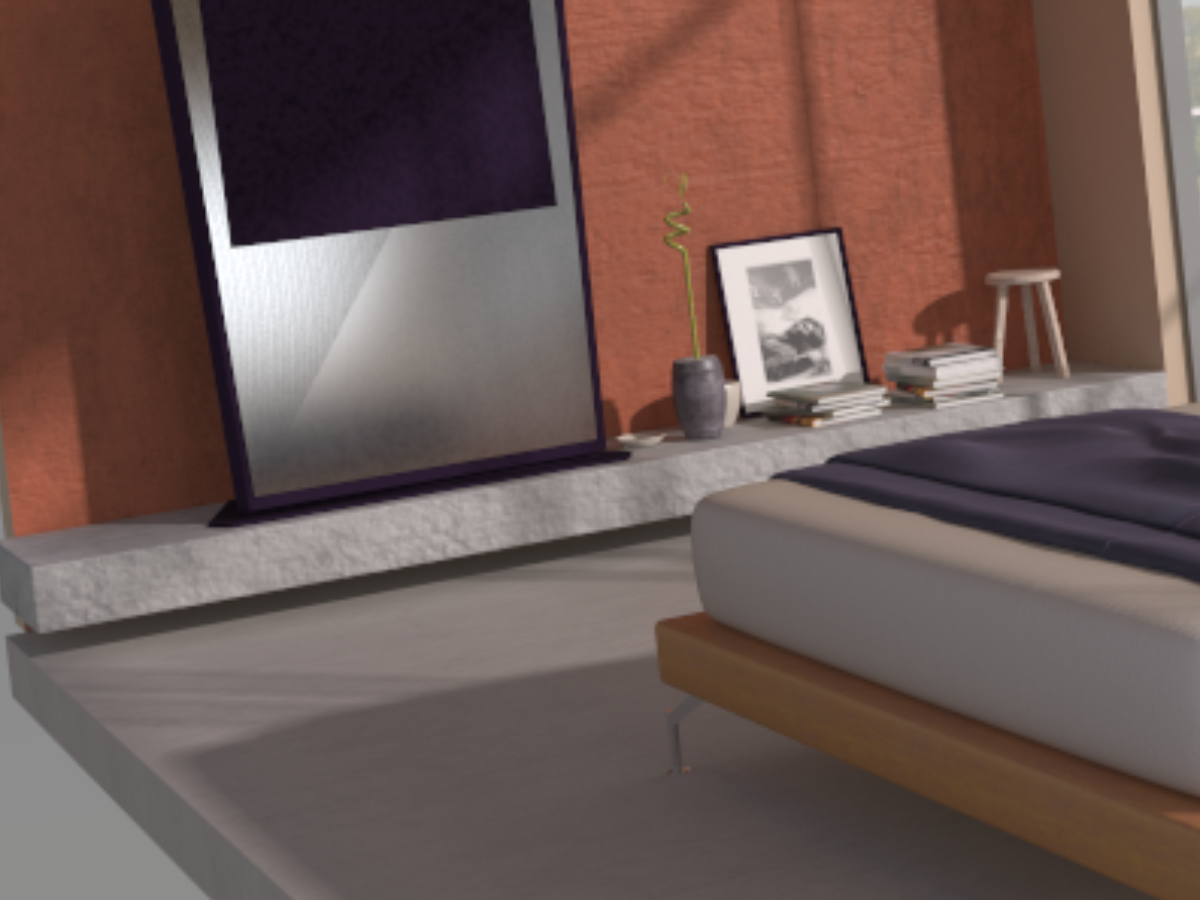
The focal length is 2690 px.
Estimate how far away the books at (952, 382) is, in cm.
838.5
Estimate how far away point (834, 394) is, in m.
8.237
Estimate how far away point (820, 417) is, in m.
8.232
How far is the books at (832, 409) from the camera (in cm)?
825.6
